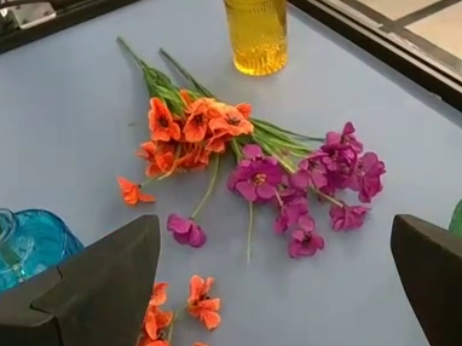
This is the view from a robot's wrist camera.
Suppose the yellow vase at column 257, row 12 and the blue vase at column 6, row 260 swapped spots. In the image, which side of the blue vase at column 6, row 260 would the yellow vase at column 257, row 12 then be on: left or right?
Left

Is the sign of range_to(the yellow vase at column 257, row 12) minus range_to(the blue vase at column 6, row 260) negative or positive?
Positive

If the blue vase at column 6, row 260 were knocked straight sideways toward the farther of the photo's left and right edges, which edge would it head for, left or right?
Right

